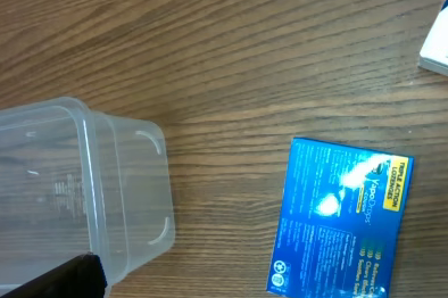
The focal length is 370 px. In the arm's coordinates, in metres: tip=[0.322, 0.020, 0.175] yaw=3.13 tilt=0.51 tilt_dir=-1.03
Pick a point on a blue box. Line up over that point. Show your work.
Blue box: pixel (347, 182)
Spot straight below the gripper: (342, 194)
Error right in the picture ~ 0.003 m
Error up in the picture ~ 0.008 m
Picture right, in the arm's axes = (cos(yaw), sin(yaw)) = (cos(3.13), sin(3.13)) = (-1.000, 0.012)
Picture up, in the arm's axes = (-sin(yaw), cos(yaw)) = (-0.012, -1.000)
Move = error right * picture right + error up * picture up = 0.003 * (-1.000, 0.012) + 0.008 * (-0.012, -1.000) = (-0.003, -0.008) m
Target = tip + move = (0.322, 0.020) + (-0.003, -0.008) = (0.319, 0.012) m
Distance to move = sqrt((-0.003)**2 + (-0.008)**2) = 0.009 m
Lined up before the move (within 0.02 m)? 0.009 < 0.02, so yes
